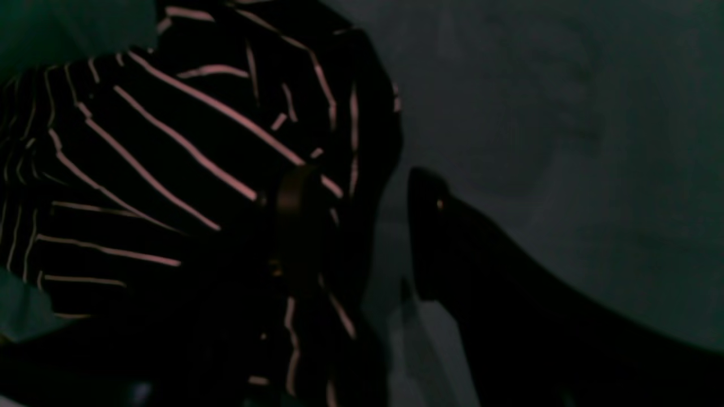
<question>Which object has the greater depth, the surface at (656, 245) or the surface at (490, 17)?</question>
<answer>The surface at (490, 17)</answer>
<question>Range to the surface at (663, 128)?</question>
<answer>Approx. 15.4cm</answer>
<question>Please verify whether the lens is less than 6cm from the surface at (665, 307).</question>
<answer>No</answer>
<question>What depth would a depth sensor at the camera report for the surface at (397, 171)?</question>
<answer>Approx. 18.3cm</answer>
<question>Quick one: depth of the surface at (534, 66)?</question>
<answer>Approx. 16.9cm</answer>
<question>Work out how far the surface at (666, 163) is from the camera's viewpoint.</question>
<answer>Approx. 15.3cm</answer>
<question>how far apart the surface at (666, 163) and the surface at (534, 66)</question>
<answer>Approx. 8.1cm</answer>
